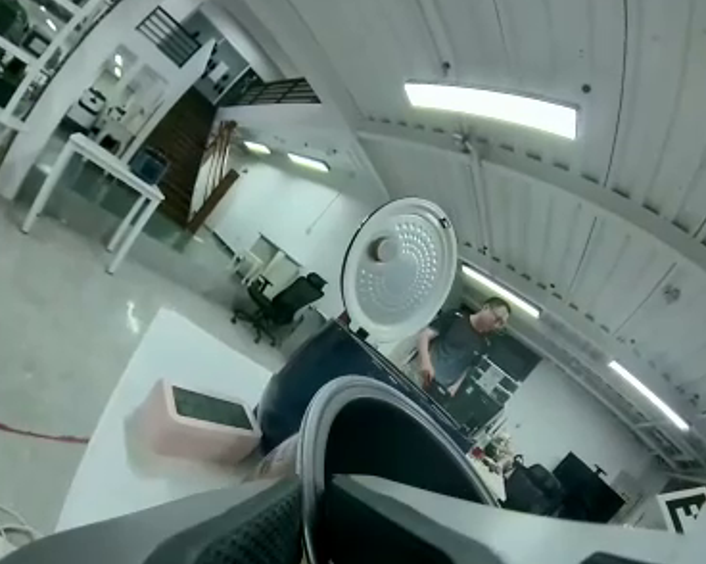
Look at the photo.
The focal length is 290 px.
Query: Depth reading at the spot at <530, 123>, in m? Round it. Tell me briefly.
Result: 1.5 m, roughly.
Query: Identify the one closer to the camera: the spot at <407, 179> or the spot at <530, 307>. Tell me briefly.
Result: The spot at <530, 307>, it seems.
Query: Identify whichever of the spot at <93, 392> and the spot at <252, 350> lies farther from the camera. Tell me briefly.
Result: The spot at <252, 350> is further.
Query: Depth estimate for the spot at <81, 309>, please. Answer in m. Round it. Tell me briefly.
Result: Estimated at 1.3 m.
